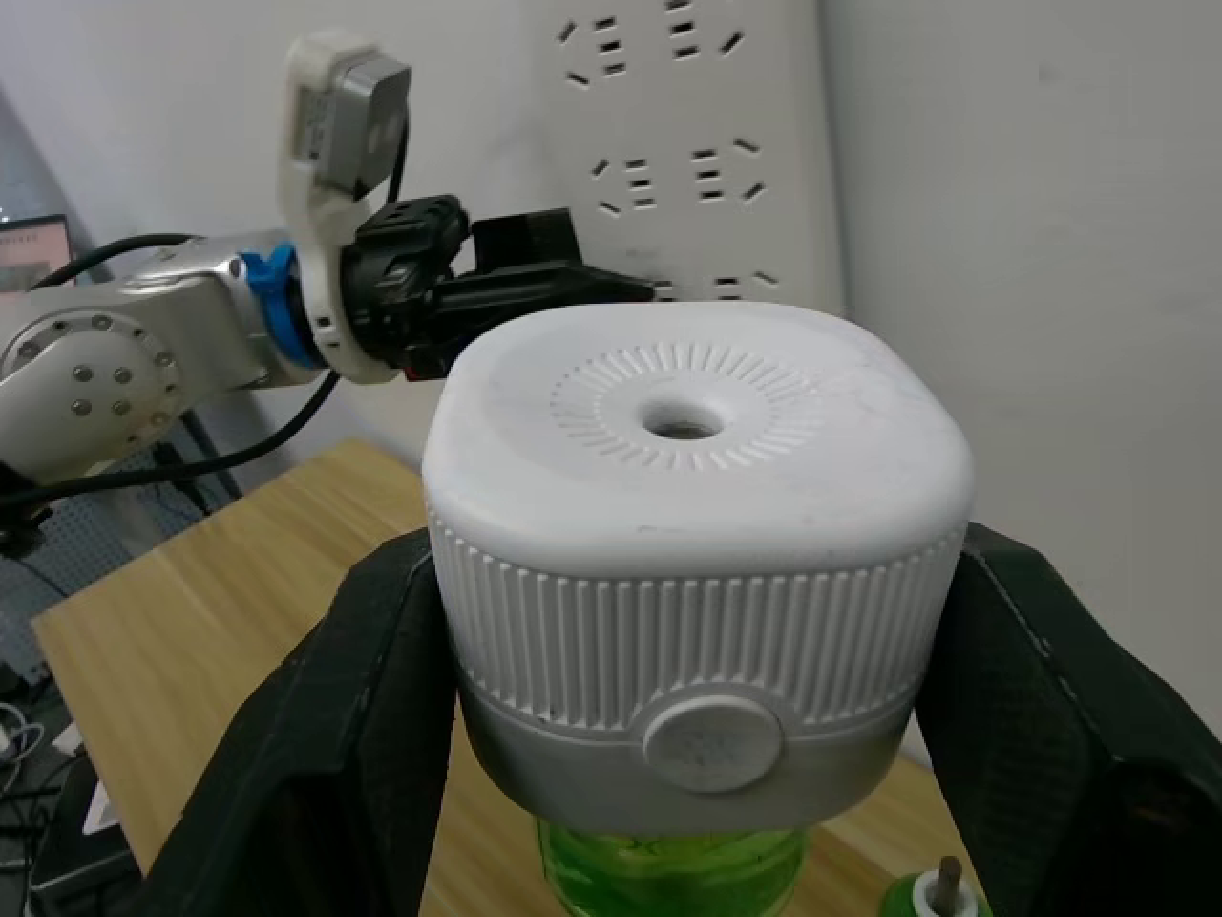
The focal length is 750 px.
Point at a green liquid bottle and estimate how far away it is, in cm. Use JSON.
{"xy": [669, 870], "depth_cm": 8.8}
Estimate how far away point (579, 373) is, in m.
0.089
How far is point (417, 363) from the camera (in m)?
0.258
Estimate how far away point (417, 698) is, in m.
0.072
